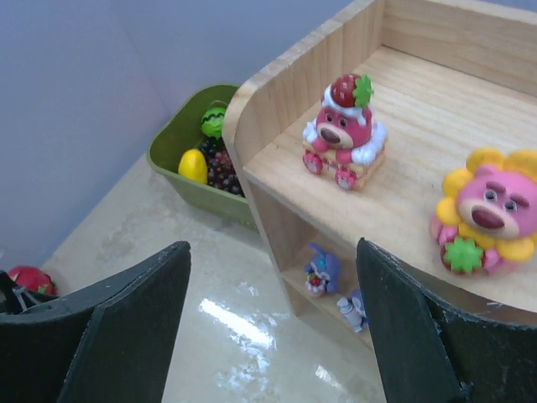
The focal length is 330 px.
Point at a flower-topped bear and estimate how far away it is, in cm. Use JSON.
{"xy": [483, 222], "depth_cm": 15.9}
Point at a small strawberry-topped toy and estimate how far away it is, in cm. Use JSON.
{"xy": [344, 138], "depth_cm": 20.3}
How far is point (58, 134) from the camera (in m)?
0.728
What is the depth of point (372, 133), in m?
0.213
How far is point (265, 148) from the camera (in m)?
0.265
